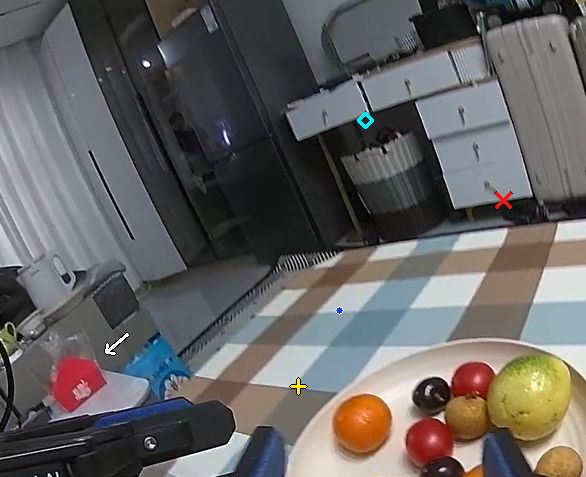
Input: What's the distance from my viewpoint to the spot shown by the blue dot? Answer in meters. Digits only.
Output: 0.52
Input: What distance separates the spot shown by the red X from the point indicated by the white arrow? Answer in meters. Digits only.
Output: 1.60
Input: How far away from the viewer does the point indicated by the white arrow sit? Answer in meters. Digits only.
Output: 1.38
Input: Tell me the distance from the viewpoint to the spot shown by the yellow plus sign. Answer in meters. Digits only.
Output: 0.41
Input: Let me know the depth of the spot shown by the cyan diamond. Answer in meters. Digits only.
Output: 2.10
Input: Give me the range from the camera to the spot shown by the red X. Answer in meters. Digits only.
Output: 1.68
